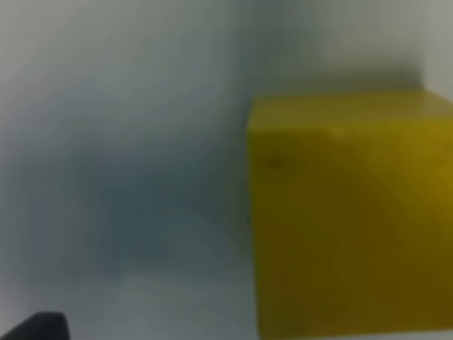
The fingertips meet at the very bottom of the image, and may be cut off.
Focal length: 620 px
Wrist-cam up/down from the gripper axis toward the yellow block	up
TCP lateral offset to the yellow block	right by 8 mm
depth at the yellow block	112 mm
